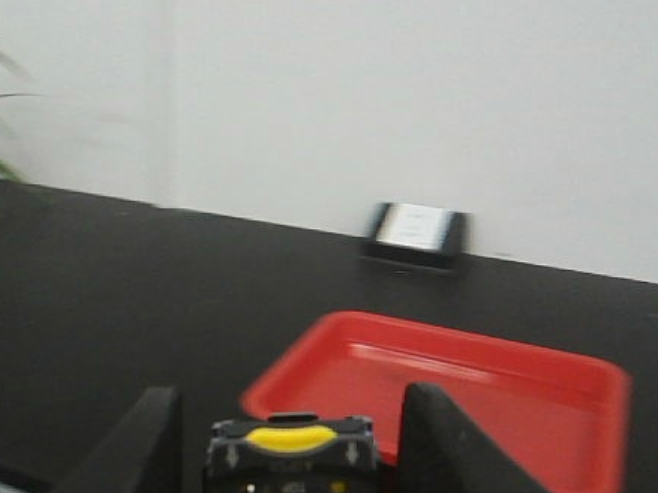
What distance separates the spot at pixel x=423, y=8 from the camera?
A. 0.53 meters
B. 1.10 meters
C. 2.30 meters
B
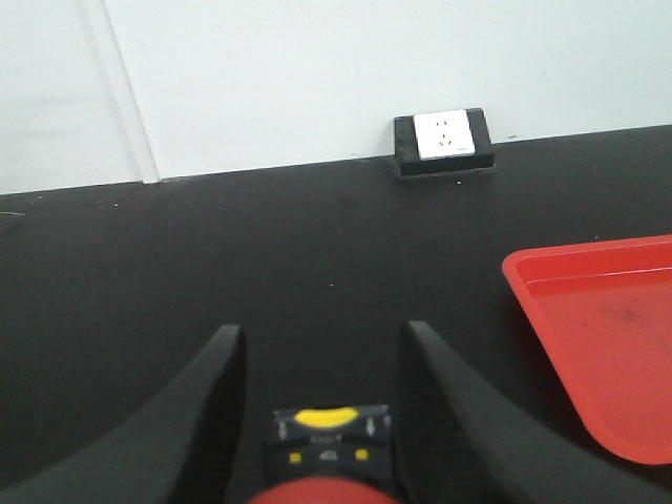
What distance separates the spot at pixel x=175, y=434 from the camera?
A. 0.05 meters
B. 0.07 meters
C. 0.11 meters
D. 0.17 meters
B
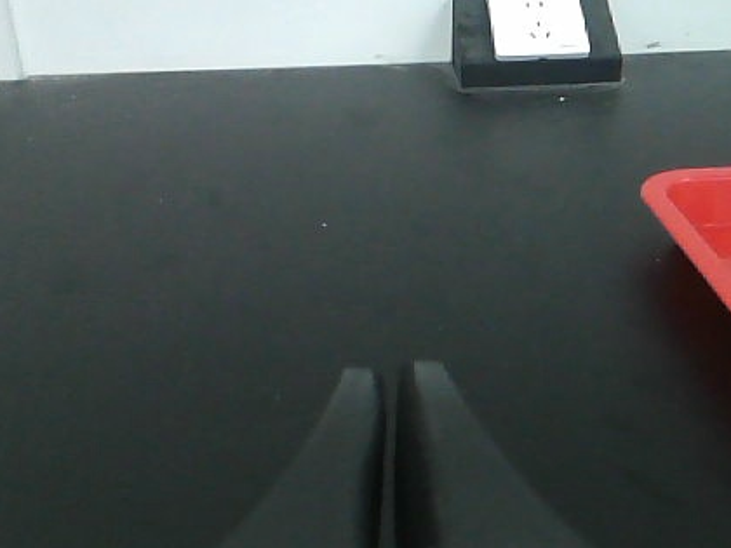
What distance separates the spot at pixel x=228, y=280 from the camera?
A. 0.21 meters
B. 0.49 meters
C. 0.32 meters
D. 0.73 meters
B
